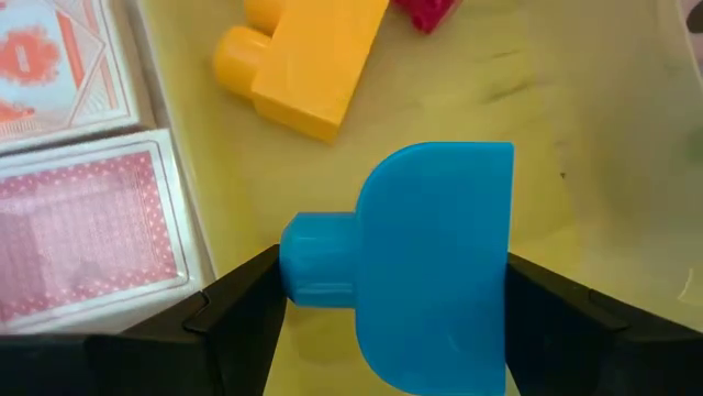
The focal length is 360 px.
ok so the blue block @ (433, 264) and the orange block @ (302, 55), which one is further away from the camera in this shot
The orange block
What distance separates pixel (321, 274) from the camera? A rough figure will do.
~9cm
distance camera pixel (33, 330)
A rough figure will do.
~13cm
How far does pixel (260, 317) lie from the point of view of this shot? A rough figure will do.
~8cm
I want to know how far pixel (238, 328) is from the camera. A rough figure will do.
~7cm
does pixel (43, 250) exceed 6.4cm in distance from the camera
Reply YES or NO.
YES
